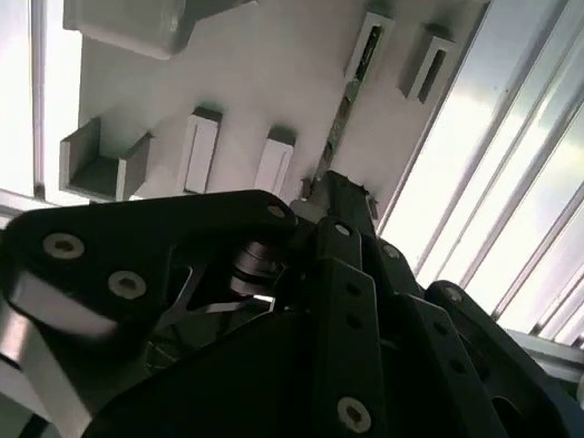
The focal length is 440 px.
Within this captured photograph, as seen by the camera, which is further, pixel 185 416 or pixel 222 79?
pixel 222 79

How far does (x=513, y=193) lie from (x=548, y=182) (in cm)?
2.3

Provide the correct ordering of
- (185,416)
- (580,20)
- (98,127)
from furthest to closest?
1. (98,127)
2. (580,20)
3. (185,416)

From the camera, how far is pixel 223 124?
27.6 cm

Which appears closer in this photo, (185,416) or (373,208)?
(185,416)

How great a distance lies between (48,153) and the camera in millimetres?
306

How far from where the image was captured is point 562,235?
30.5 centimetres

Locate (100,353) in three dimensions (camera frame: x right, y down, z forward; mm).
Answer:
(-31, 22, 72)

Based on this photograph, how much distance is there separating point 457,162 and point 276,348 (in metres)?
0.24

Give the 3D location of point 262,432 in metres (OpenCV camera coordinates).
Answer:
(-0.004, 0.031, 0.064)

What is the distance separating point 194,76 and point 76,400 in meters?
0.23

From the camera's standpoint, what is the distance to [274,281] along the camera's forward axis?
0.12 meters

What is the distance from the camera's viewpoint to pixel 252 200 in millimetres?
116

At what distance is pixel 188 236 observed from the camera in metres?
0.09

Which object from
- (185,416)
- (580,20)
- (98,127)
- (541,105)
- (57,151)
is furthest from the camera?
(57,151)

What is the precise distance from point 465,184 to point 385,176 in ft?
0.18

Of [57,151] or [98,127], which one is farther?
[57,151]

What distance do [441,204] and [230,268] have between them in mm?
225

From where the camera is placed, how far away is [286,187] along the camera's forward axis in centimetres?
29.4

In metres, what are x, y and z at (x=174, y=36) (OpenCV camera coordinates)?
(-0.033, -0.051, 0.124)

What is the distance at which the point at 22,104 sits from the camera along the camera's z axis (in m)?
0.29

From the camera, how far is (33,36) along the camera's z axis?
0.27 metres
